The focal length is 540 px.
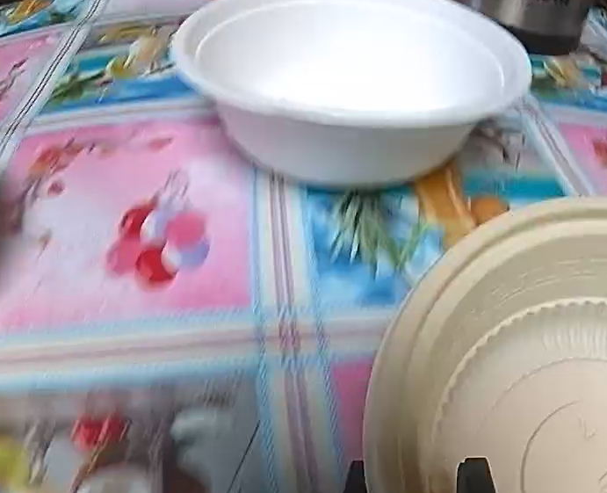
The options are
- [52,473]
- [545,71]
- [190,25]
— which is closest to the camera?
[52,473]

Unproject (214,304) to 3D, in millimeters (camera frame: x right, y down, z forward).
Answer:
(-30, 19, 181)

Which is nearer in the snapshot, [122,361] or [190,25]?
[122,361]

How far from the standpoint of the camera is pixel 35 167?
240 millimetres

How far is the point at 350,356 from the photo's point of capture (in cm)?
16.7

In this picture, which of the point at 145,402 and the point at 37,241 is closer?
the point at 145,402

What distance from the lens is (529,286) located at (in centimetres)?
14.4

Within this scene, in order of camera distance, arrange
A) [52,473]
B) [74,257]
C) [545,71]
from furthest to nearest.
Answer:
[545,71] → [74,257] → [52,473]

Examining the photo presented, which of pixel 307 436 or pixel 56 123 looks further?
pixel 56 123

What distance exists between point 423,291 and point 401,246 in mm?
79

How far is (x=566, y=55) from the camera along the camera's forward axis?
366 mm

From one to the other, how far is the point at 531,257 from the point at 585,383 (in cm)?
4.6

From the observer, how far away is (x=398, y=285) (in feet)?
0.620

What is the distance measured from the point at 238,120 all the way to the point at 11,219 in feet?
0.360

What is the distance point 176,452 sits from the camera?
5.64 inches

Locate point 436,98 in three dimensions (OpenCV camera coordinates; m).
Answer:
(0.062, -0.074, 0.256)

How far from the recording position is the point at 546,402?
143mm

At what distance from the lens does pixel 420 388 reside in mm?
110

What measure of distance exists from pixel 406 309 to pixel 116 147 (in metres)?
0.182

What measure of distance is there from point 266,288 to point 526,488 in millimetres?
106

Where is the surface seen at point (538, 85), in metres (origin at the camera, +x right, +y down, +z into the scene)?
(0.145, -0.109, 0.317)

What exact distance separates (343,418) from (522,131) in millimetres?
196

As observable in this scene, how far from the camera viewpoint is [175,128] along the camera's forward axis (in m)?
0.259
